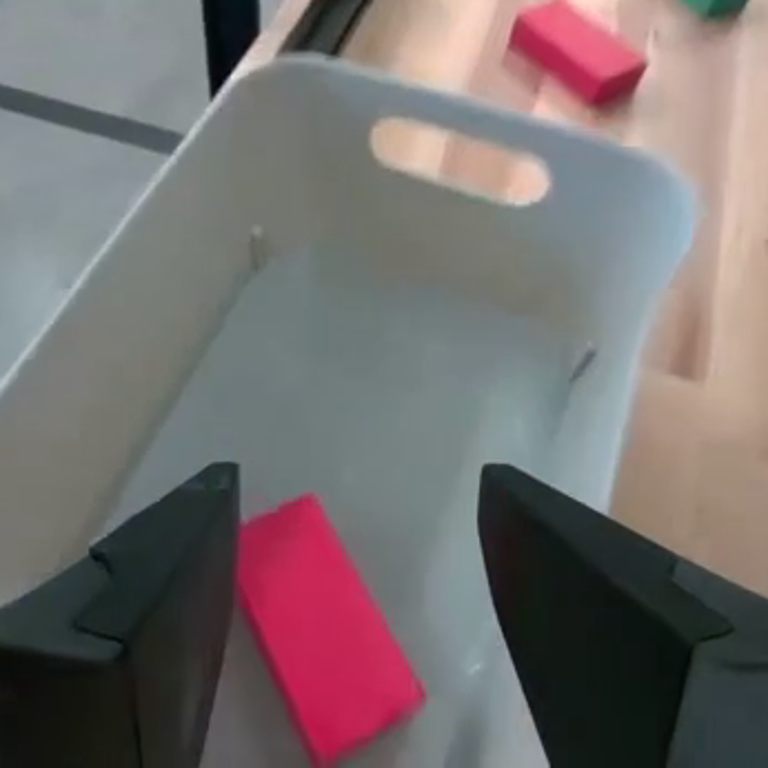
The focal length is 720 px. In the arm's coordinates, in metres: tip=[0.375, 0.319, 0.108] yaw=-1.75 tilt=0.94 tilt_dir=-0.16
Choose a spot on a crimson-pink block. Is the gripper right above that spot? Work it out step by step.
Crimson-pink block: pixel (325, 627)
Spot straight below the gripper: (355, 636)
Error right in the image ≈ -0.008 m
Error up in the image ≈ 0.003 m
Image right, in the arm's axes = (cos(yaw), sin(yaw)) = (cos(-1.75), sin(-1.75)) = (-0.178, -0.984)
Image up, in the arm's axes = (-sin(yaw), cos(yaw)) = (0.984, -0.178)
Move = error right · image right + error up · image up = -0.008 · (-0.178, -0.984) + 0.003 · (0.984, -0.178) = (0.004, 0.007) m
Goal = tip + move = (0.375, 0.319) + (0.004, 0.007) = (0.379, 0.326) m
Distance to move = √(0.004² + 0.007²) = 0.008 m
Lined up (within 0.02 m)? 0.008 < 0.02, so yes
